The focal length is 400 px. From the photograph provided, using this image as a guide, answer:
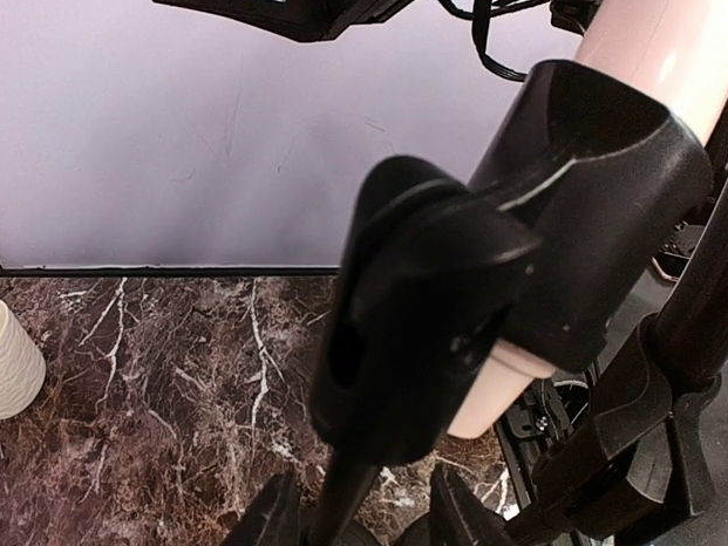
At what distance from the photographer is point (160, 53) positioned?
1.181 ft

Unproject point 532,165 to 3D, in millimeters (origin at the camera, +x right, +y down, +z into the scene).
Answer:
(25, -16, 55)

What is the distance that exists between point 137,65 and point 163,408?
370 millimetres

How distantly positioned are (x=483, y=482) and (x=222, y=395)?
25.0 cm

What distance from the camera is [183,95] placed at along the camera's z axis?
39.8 centimetres

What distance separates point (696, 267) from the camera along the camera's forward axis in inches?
4.33

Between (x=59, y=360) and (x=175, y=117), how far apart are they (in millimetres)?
306

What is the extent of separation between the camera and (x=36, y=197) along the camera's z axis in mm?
435

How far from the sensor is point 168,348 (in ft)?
1.247

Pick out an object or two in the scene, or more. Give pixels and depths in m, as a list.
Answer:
- clip (576, 227): 0.053 m

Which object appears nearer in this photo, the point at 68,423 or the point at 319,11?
the point at 319,11

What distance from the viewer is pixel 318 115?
17.26 inches

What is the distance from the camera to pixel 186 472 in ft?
0.934

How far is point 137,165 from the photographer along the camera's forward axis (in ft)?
1.445

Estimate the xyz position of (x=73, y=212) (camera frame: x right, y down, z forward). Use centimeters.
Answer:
(-41.1, -8.7, 46.3)

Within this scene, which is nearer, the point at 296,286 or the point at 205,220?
the point at 296,286

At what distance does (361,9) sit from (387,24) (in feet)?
0.967

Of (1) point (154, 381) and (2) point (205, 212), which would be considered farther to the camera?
(2) point (205, 212)
